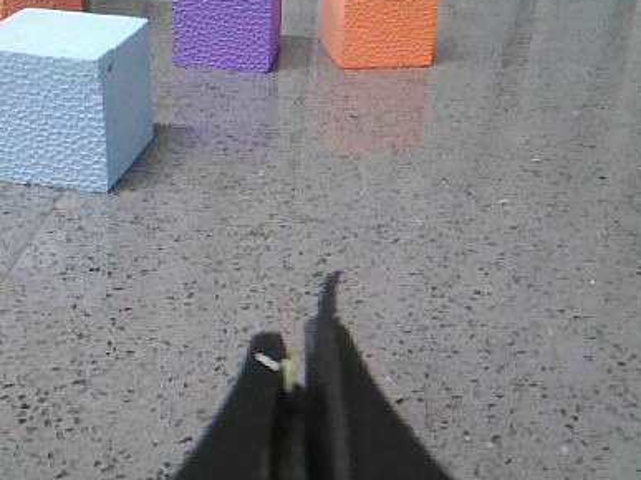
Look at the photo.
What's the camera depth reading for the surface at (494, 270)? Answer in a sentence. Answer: In this image, the depth of the surface at (494, 270) is roughly 0.309 m.
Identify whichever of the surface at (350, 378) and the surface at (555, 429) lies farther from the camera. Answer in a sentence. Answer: Of the surface at (350, 378) and the surface at (555, 429), the one farther from the camera is the surface at (555, 429).
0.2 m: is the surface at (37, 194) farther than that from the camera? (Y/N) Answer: Y.
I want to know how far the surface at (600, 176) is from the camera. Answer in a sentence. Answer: The distance from the camera to the surface at (600, 176) is 0.386 m.
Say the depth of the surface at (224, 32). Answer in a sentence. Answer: The camera is separated from the surface at (224, 32) by 0.475 m.
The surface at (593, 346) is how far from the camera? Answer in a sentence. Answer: In this image, the depth of the surface at (593, 346) is roughly 0.274 m.
